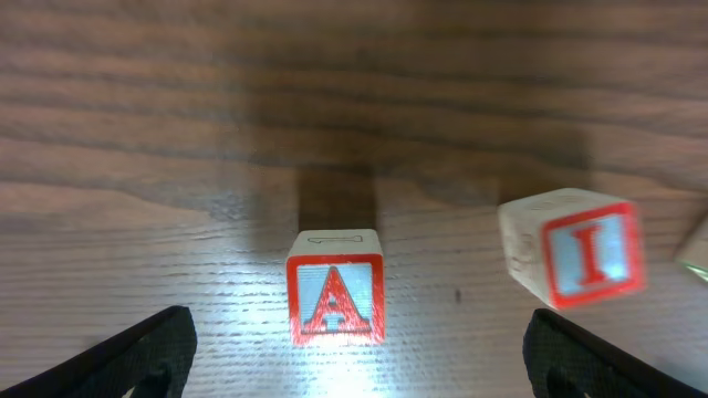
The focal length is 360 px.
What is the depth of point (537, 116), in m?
0.133
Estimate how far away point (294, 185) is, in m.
0.134
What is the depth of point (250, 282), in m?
0.140
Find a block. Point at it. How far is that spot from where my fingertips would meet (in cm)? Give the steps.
Where the fingertips would meet: pixel (352, 326), depth ≈ 9.5 cm
Block: pixel (571, 236), depth ≈ 11.0 cm
Ahead = object depth − fingertip depth = 11.0 − 9.5 = 1.5 cm
Right of the fingertips ≈ 6.7 cm
Down from the fingertips ≈ -2.2 cm
Distance = √(ahead² + right² + down²) = √(1.5² + 6.7² + (-2.2)²) = 7.2 cm
